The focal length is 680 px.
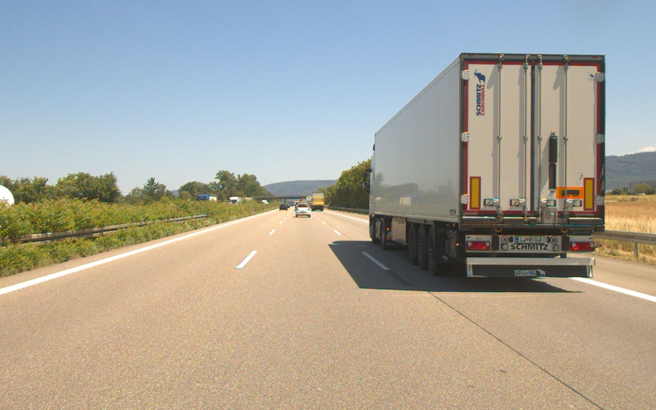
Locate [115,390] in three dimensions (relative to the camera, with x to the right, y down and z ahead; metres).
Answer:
(-1.73, 1.44, 5.54)

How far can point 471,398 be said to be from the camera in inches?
214

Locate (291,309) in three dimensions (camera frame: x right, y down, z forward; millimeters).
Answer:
(-519, 1439, 9854)

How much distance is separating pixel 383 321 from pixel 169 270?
7924mm

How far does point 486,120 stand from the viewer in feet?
34.8

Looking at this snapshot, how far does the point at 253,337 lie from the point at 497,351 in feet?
8.87

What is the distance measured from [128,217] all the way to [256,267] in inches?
438

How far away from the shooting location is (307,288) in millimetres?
12339

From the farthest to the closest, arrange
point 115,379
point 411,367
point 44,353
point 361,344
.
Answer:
point 361,344
point 44,353
point 411,367
point 115,379

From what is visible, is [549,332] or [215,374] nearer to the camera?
[215,374]

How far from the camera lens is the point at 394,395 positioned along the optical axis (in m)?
5.54

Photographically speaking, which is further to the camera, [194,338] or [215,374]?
[194,338]

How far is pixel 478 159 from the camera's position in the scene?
1100cm

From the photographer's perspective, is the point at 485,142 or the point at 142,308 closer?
the point at 142,308

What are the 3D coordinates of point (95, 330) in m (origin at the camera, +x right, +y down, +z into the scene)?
(-2.78, 1.43, 8.10)

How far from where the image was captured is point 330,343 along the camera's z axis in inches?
296

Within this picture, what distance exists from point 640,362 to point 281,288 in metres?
6.73

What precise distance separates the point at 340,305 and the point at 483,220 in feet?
8.85

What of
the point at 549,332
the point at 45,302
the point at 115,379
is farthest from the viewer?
the point at 45,302

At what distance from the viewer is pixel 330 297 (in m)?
11.2

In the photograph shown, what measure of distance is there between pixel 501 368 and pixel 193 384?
286 cm

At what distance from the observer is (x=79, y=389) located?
556cm

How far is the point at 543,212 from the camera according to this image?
11.0 metres
